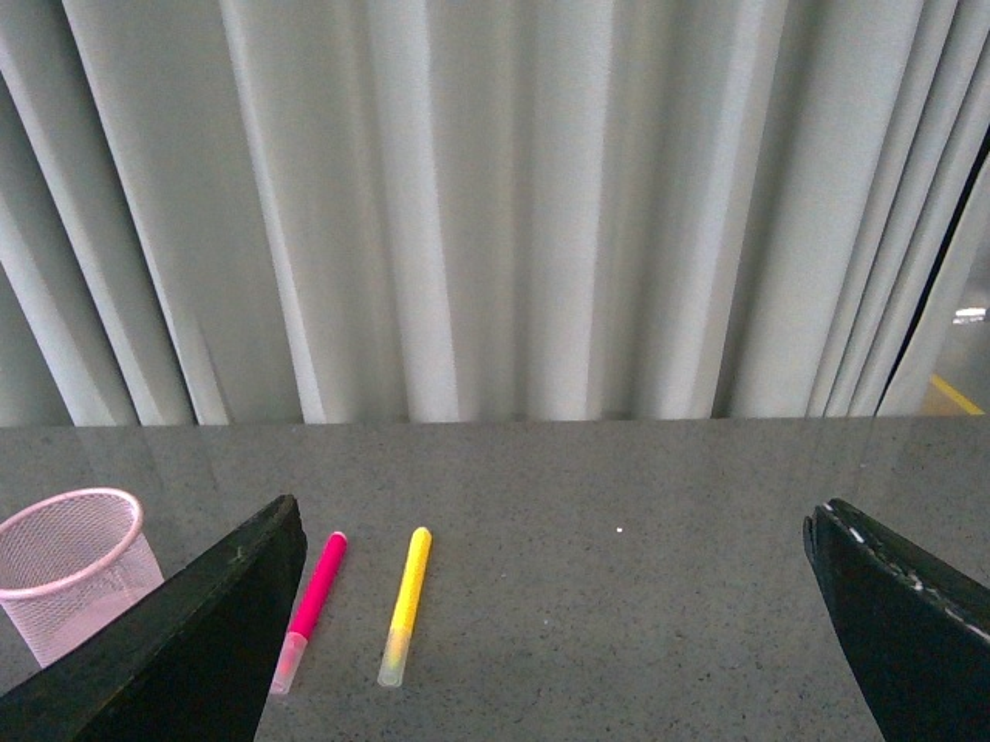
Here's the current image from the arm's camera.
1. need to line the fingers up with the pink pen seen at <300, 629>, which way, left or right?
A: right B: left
B
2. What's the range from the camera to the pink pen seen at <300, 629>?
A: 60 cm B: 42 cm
B
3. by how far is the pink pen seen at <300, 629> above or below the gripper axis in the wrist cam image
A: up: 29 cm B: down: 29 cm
B
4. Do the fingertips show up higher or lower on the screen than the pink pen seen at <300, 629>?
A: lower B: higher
B
